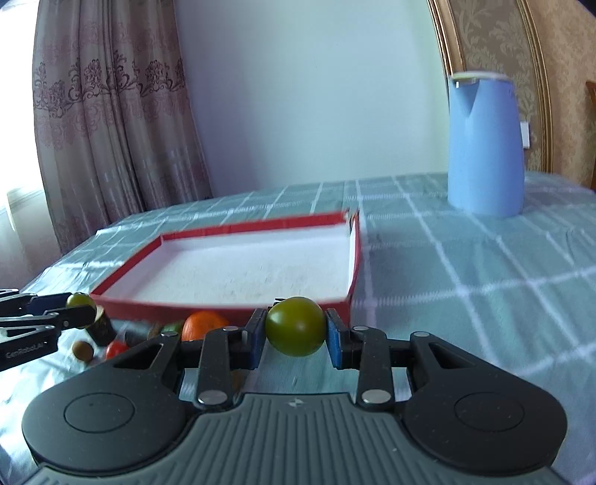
Operator: From where this photo was taken, how far away is the point at [265, 287] (inches)? No need to be exact. Don't use digits.
Robot: Twelve inches.
Operator: Which is farther from the spot the photo was taken from, the point at [452, 271] or the point at [343, 55]?
Robot: The point at [343, 55].
Operator: distance from camera to the point at [373, 89] (inches)? No need to be exact. Don't use digits.
Robot: Thirty-seven inches.
Operator: What's the as-the-crow-flies distance from the point at [330, 19] to the point at [265, 287] (inches)? No need to be exact. Don't use digits.
Robot: Forty-five inches.
Operator: Could you check which is nearer to the camera, the point at [330, 19] or the point at [480, 317]?
Robot: The point at [480, 317].
Operator: What is the direct line distance between the point at [384, 329] and the point at [343, 55] (inches)? No need to be exact. Don't use digits.
Robot: Forty-four inches.
Operator: Estimate how far from the lens the point at [384, 329] is. Use inches. No need to be exact. Don't use digits.
Robot: Nine inches.
